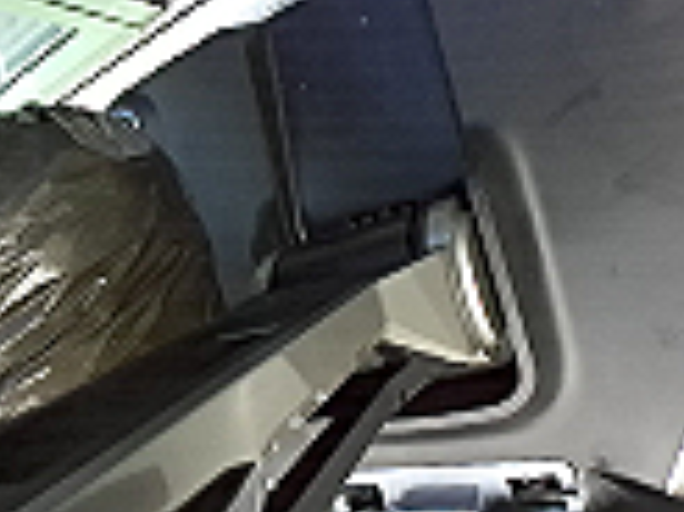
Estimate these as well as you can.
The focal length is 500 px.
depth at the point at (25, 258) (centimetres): 24.4
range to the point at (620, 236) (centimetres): 36.9
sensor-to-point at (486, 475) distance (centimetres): 41.6
